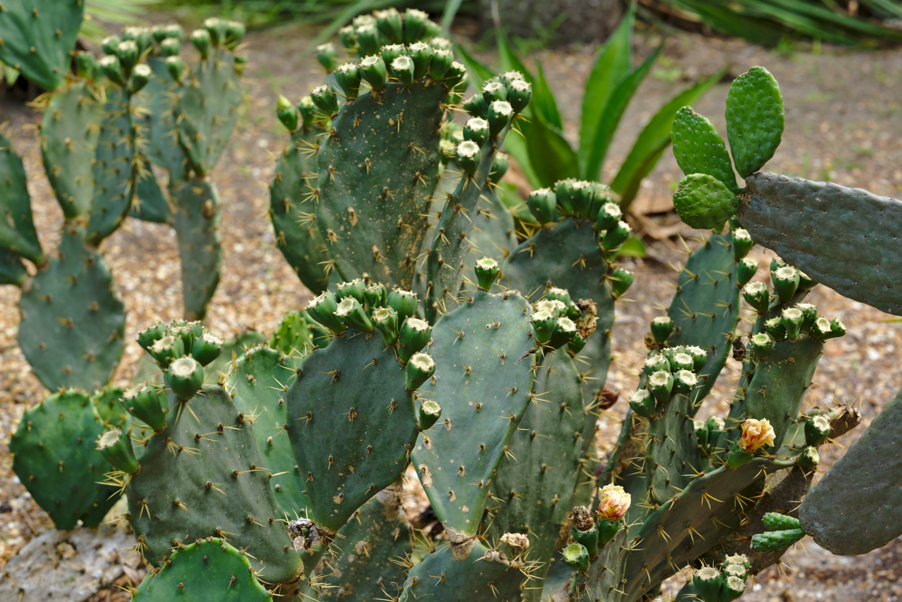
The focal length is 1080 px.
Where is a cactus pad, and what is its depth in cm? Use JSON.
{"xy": [73, 320], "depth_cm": 146.0}
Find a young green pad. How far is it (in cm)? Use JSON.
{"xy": [475, 403], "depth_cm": 99.9}
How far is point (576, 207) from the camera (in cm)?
112.2
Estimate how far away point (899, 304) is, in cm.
89.8
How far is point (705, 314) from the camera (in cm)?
114.3
